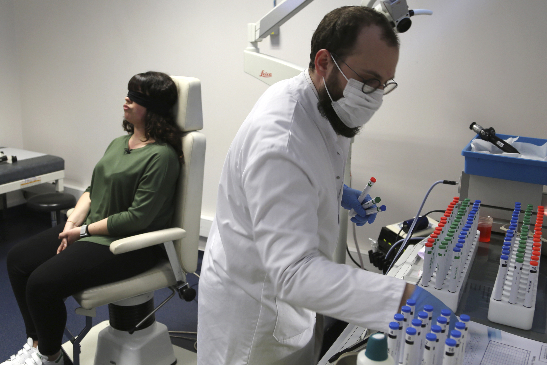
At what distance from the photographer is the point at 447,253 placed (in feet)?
3.31

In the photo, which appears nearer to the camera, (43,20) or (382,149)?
(382,149)

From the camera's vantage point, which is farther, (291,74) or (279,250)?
(291,74)

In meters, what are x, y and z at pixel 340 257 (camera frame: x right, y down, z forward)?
(0.30, 0.33, 1.99)

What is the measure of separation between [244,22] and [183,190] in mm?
1276

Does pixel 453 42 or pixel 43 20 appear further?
pixel 43 20

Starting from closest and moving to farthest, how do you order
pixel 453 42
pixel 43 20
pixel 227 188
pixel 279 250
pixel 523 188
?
pixel 279 250 < pixel 227 188 < pixel 523 188 < pixel 453 42 < pixel 43 20

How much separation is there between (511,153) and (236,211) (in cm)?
98

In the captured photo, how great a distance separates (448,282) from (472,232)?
0.24 m

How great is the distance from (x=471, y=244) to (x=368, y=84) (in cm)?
56

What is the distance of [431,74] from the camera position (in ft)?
7.36

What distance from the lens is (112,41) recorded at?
3207 mm

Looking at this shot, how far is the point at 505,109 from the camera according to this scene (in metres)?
2.11

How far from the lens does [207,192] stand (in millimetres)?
3115

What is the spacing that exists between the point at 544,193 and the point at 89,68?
302cm

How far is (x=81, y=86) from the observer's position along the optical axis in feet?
11.2

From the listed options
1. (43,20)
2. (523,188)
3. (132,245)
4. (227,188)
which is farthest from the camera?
(43,20)

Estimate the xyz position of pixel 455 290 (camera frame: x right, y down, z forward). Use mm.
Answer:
(419, 249, 1022)

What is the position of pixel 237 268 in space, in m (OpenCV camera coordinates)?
(-0.08, 0.20, 1.07)

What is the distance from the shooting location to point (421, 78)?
227cm

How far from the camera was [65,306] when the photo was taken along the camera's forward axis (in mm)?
1955

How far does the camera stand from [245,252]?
1.04 m

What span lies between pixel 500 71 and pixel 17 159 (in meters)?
3.15
